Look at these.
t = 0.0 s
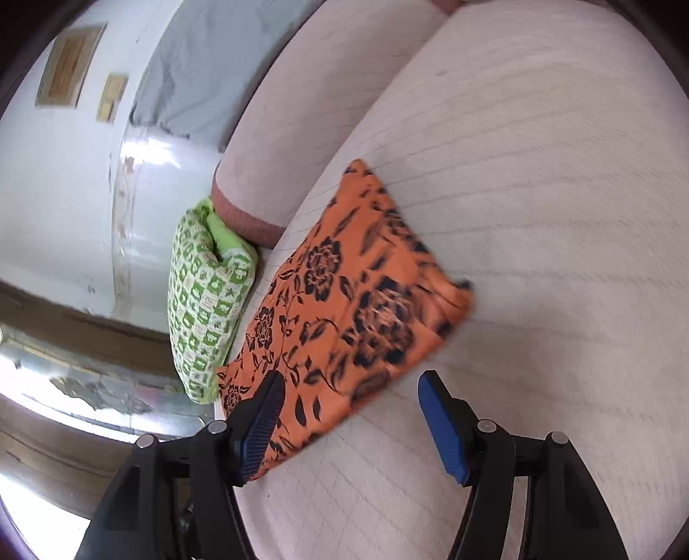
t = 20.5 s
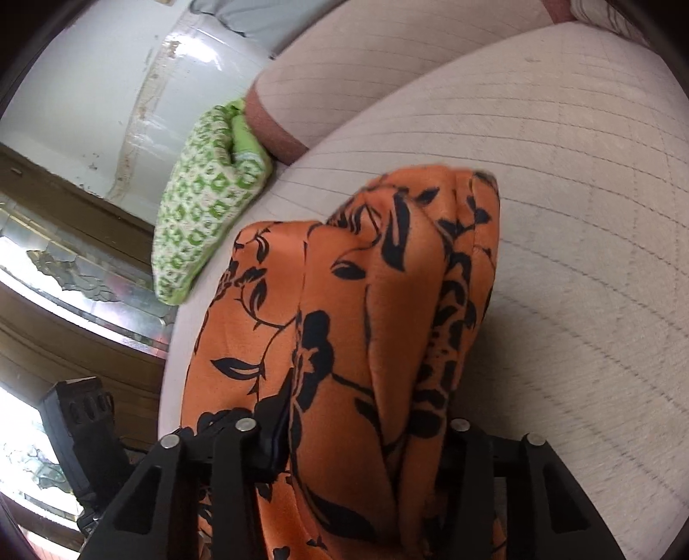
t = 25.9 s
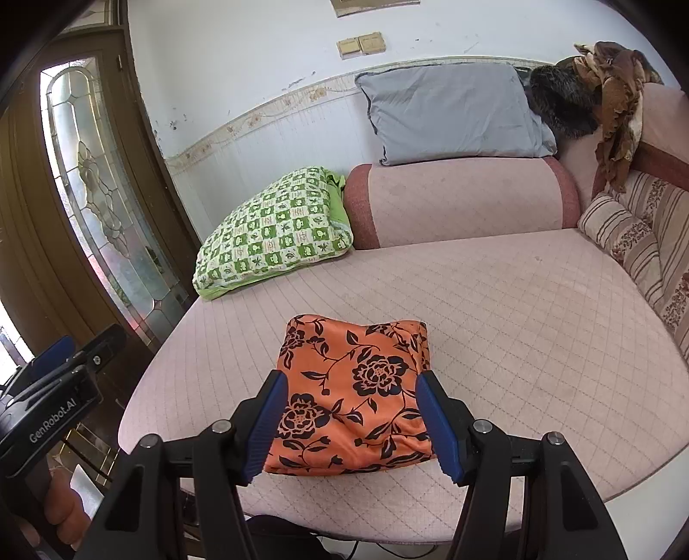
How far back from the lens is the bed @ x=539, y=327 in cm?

I'd say 38.6 centimeters.

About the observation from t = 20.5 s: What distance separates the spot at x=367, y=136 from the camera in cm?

31.9 centimeters from the camera.

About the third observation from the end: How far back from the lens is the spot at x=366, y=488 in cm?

Maybe 19.1 centimeters.

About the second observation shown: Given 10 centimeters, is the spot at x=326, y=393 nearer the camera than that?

yes

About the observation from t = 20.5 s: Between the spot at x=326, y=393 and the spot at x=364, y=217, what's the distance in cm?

About 6.3 centimeters, straight-line.

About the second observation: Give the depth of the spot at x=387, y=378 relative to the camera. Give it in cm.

6.6 centimeters from the camera.

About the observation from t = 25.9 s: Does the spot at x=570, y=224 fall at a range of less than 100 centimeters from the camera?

yes

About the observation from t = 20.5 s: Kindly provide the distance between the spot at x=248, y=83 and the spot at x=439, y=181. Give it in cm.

85.6 centimeters

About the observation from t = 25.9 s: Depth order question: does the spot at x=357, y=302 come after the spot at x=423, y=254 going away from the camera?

no

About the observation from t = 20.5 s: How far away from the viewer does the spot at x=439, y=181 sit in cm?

Maybe 9.1 centimeters.

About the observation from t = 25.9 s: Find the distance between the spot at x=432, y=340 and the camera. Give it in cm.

Roughly 44.3 centimeters from the viewpoint.

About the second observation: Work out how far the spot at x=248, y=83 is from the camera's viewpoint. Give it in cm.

The spot at x=248, y=83 sits about 57.0 centimeters away.

